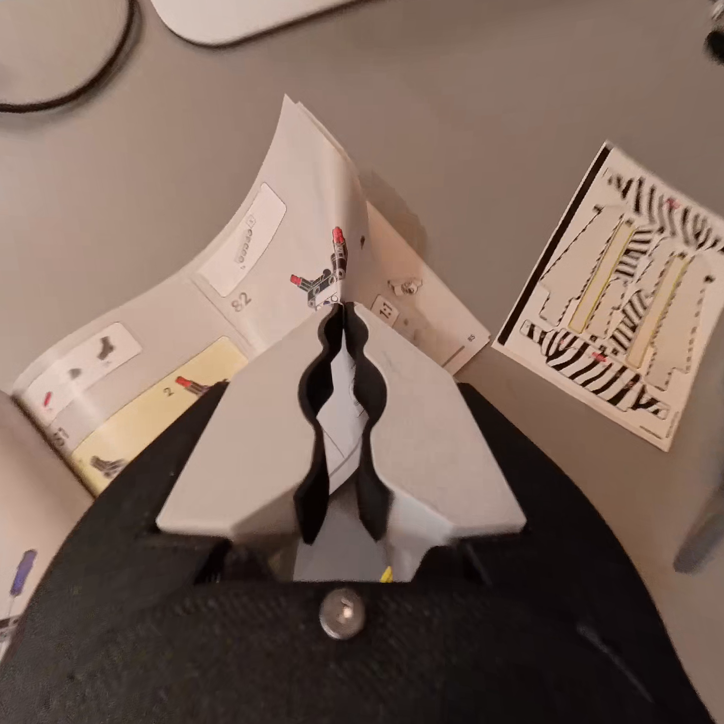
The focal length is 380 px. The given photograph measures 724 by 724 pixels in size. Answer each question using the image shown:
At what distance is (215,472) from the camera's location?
7.3 centimetres

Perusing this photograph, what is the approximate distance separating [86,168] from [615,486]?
313 mm

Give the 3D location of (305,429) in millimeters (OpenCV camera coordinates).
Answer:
(-13, 15, 83)

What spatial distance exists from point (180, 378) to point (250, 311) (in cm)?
4.5

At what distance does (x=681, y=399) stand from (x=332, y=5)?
0.293m

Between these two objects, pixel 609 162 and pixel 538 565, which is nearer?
pixel 538 565

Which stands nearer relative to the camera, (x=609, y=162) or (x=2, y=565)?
(x=2, y=565)

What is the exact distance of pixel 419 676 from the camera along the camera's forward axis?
0.150 feet

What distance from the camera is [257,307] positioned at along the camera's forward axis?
0.185 m

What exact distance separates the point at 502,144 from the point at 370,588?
243 millimetres

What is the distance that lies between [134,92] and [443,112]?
0.169 m

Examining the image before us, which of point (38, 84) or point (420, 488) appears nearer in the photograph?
point (420, 488)

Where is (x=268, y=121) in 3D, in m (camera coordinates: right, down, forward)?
(-0.052, -0.132, 0.204)

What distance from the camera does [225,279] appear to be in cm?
18.5

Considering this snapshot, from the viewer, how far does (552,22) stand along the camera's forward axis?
9.33 inches

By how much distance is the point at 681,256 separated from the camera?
22.6 centimetres

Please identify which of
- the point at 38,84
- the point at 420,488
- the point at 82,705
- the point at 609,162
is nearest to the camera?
the point at 82,705

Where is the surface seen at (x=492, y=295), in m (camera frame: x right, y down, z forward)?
(0.069, -0.036, 0.207)

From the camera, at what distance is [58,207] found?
0.181 meters

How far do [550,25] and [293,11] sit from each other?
15.9 centimetres

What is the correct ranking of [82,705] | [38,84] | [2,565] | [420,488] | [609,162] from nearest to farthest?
[82,705], [420,488], [2,565], [38,84], [609,162]

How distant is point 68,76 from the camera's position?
19.1cm

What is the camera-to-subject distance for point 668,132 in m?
0.237
